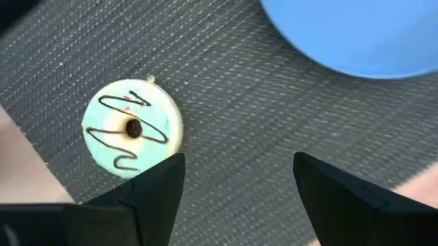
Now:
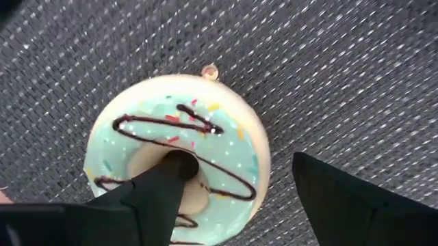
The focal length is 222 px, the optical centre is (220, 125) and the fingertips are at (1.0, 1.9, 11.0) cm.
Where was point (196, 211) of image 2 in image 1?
[137, 149]
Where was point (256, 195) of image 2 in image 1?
[168, 142]
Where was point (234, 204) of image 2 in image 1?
[156, 145]
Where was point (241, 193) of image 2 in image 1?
[159, 139]
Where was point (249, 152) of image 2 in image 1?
[163, 116]
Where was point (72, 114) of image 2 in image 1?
[79, 101]
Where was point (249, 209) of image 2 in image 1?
[164, 148]
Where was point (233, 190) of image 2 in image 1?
[156, 137]
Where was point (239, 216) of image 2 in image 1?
[159, 153]
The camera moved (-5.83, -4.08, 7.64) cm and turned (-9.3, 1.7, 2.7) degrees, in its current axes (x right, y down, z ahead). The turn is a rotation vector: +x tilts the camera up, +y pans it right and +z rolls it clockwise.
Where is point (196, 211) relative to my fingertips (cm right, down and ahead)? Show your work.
Same point in image 1: (137, 149)
Lens distortion: small
With the camera's turn undone = (137, 149) rotated by (9.3, -1.7, -2.7) degrees = (130, 117)
Shift in y = 117 - 211 = -94 px
Pixels from centre = 117 - 125 = -8 px
Depth = (focal length * move down - pixels from centre * move ahead) / shift = (222 * (-4.08) - (-8) * 7.64) / (-94) = (-905.76 - (-61.12)) / (-94) = -844.64 / (-94) = 9.0 cm
Right of the camera = (x - centre x) * depth / focal length = (196 - 220) * 9.0 / 222 = -1.0 cm
Down from the camera = (y - centre y) * depth / focal length = (211 - 125) * 9.0 / 222 = 3.5 cm
From the fingertips = (right, down, depth) - fingertips = (-1.0, 3.5, 9.0) - (1.0, 1.9, 11.0) = (-2.0, 1.6, -2.0) cm
Between the fingers? yes
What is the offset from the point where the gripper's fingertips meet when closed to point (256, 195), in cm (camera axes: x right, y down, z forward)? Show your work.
Same point in image 1: (168, 142)
Lens distortion: small
With the camera's turn undone = (168, 142) rotated by (9.3, -1.7, -2.7) degrees = (161, 108)
Shift in x = 161 - 256 = -95 px
Pixels from centre = 161 - 220 = -59 px
Depth = (focal length * move right - pixels from centre * move ahead) / shift = (222 * (-5.83) - (-59) * 7.64) / (-95) = (-1294.26 - (-450.76)) / (-95) = -843.5 / (-95) = 8.9 cm
Right of the camera = (x - centre x) * depth / focal length = (256 - 220) * 8.9 / 222 = 1.4 cm
Down from the camera = (y - centre y) * depth / focal length = (195 - 125) * 8.9 / 222 = 2.8 cm
From the fingertips = (right, down, depth) - fingertips = (1.4, 2.8, 8.9) - (1.0, 1.9, 11.0) = (0.4, 0.9, -2.1) cm
Between the fingers? yes
